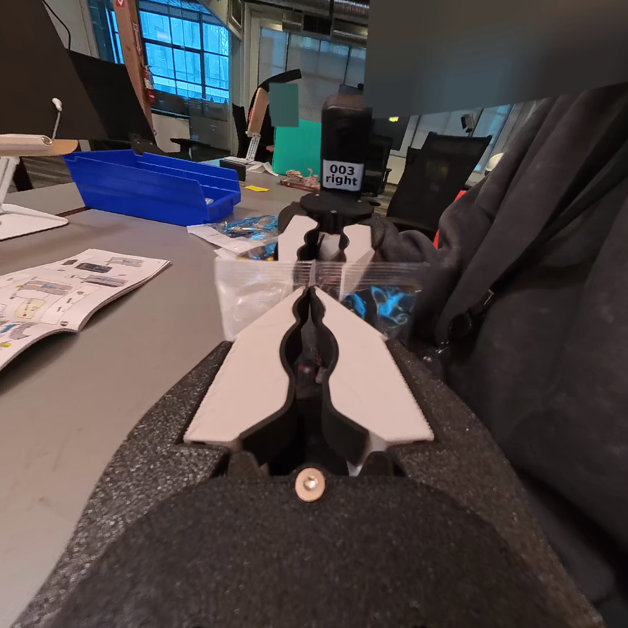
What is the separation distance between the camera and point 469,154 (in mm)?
1124

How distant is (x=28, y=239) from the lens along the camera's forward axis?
42.4 centimetres

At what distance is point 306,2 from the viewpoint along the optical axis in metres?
4.386

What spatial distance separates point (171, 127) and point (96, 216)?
525.5cm

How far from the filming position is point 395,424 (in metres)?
0.067

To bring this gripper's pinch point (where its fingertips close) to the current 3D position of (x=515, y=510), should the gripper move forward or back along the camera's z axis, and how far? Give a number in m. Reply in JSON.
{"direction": "back", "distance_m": 0.101}

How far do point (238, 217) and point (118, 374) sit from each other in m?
0.548

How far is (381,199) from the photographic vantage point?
4.692 m

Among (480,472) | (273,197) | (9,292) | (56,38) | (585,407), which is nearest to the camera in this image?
(480,472)

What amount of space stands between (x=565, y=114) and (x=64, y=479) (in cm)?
47.5

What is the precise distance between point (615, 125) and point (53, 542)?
457 millimetres

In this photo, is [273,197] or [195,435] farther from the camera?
[273,197]

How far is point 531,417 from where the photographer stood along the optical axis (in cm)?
20.4

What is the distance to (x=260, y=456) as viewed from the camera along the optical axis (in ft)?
0.230

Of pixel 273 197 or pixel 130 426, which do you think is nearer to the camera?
pixel 130 426

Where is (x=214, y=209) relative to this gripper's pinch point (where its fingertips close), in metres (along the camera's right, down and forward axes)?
(-0.217, -0.213, 0.422)

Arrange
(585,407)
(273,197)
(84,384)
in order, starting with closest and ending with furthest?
(585,407) → (84,384) → (273,197)

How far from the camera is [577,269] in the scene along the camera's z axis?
0.685 feet

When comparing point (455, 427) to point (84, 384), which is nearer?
point (455, 427)

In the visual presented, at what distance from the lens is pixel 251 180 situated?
1182 mm

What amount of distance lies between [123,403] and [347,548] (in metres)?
0.251

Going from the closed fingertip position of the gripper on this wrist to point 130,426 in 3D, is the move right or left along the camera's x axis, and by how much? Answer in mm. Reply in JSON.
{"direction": "left", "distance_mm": 147}

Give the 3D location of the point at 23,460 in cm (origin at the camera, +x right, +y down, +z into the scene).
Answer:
(-19.9, 10.0, 18.0)

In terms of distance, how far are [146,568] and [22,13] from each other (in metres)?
0.747

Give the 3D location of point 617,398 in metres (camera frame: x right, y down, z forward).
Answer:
(0.170, 0.047, 0.148)

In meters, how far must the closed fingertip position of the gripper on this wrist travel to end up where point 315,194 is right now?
0.166

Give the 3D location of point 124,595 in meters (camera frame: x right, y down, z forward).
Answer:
(-0.028, 0.042, 0.039)
